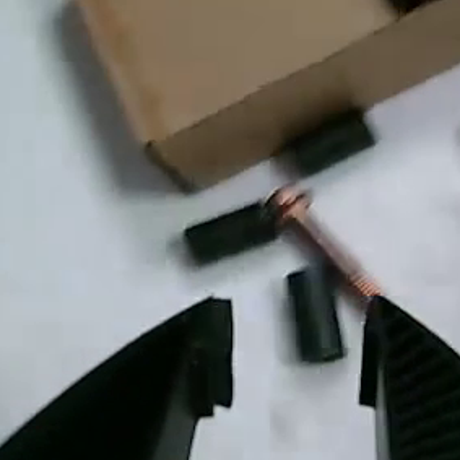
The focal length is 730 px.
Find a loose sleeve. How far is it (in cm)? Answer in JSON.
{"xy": [316, 311], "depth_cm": 26.5}
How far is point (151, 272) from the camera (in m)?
0.301
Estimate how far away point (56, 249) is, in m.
0.316
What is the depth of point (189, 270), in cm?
29.8
